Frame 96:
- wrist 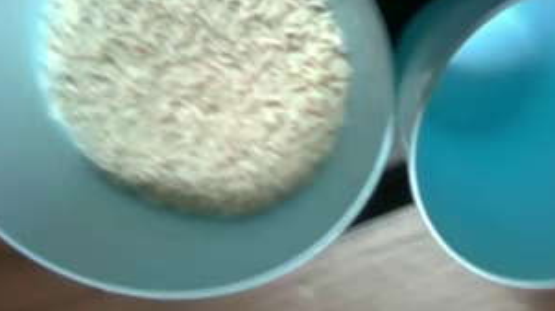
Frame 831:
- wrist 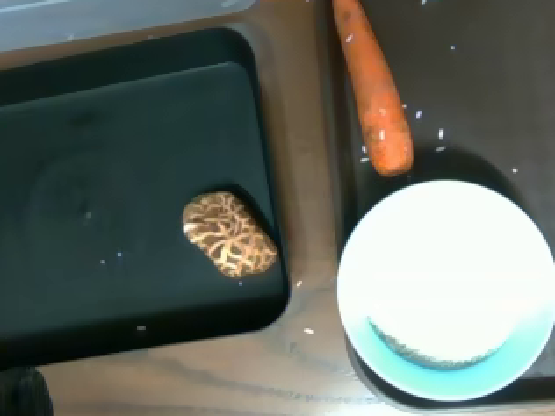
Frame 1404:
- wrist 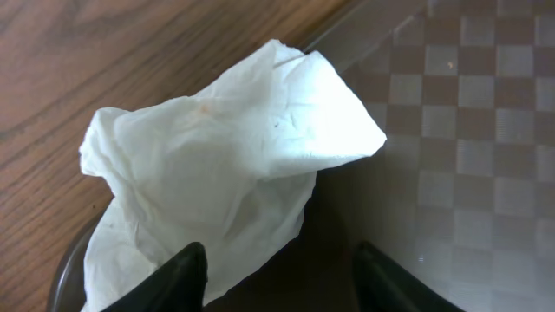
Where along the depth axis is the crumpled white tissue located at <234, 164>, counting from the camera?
3.7 inches
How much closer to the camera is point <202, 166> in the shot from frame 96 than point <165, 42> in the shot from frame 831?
6.5 inches
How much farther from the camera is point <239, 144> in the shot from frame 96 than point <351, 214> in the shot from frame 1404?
3.7 inches
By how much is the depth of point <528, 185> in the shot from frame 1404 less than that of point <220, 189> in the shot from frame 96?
4.4 inches
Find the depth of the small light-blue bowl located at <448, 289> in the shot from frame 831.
13.4 inches
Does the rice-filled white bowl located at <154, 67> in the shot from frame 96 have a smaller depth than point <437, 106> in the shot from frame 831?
Yes
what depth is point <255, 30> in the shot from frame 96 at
7.3 inches
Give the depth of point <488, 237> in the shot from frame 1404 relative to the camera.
3.8 inches
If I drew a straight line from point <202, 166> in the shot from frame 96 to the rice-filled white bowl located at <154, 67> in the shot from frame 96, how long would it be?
1.4 inches
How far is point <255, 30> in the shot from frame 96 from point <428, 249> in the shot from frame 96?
4.4 inches
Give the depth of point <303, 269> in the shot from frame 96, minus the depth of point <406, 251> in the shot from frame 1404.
5.3 inches
